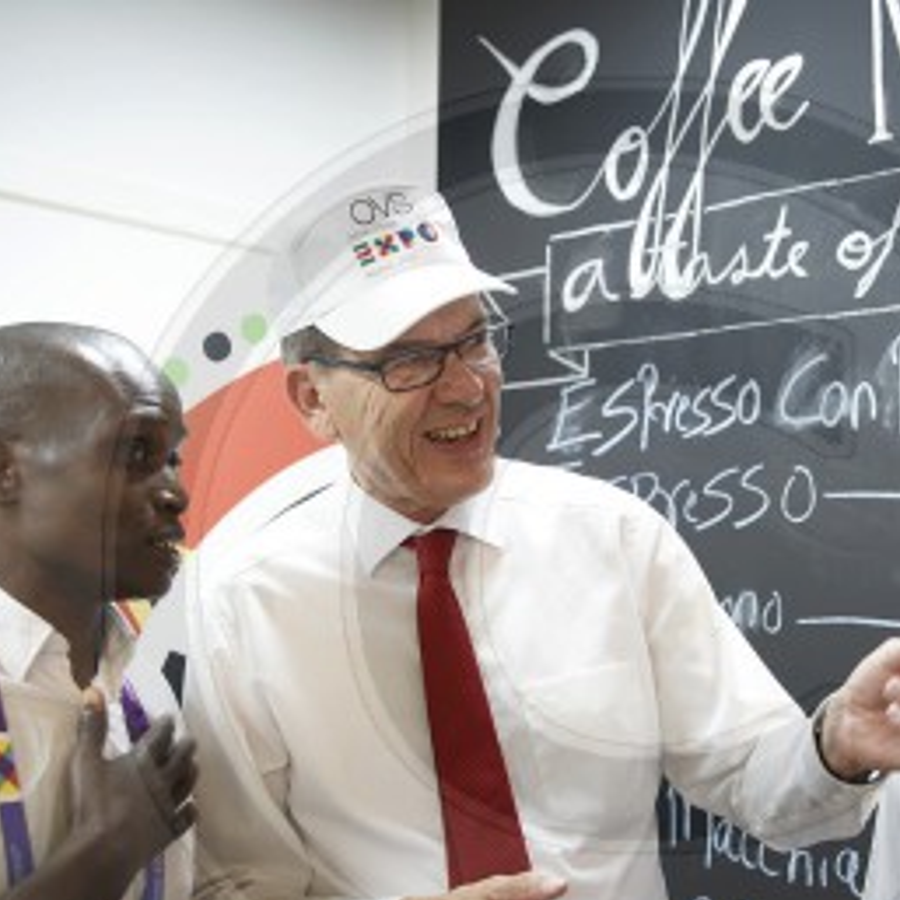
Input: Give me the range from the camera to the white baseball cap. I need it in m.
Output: 1.43 m
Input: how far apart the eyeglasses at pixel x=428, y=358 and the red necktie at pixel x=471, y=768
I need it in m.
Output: 0.36 m
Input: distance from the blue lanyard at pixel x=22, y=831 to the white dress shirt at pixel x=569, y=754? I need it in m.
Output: 0.46 m
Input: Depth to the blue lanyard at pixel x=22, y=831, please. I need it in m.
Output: 1.41 m
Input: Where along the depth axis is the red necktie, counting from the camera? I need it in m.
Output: 1.48 m
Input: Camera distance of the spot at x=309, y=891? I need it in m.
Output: 1.52 m
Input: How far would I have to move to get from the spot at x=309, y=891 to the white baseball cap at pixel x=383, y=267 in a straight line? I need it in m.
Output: 0.56 m
